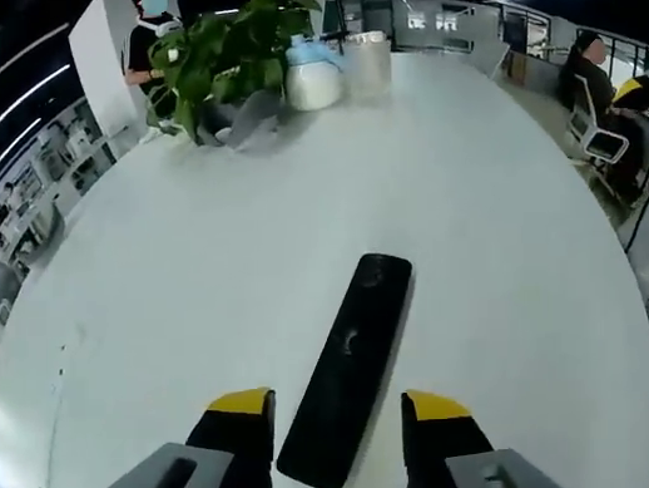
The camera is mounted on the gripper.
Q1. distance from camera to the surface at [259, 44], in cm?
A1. 32.4

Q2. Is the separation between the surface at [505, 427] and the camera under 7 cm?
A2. Nope

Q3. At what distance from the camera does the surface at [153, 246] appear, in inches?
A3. 10.5

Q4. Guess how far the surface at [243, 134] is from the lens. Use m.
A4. 0.346

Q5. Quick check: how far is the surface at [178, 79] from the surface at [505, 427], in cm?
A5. 57.0

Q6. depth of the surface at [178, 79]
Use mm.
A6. 332

